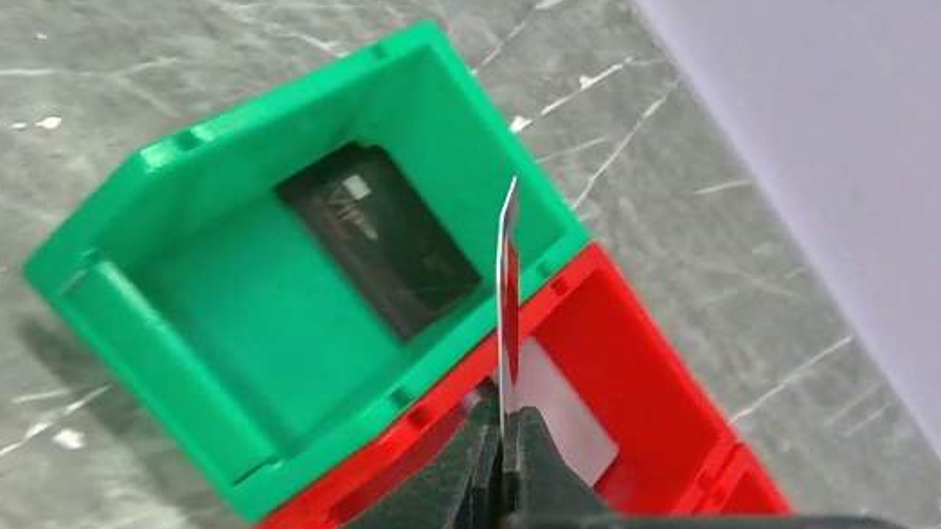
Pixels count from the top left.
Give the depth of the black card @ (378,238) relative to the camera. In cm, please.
34.6

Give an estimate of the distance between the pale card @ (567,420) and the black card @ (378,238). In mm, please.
135

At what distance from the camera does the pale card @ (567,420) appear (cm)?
37.6

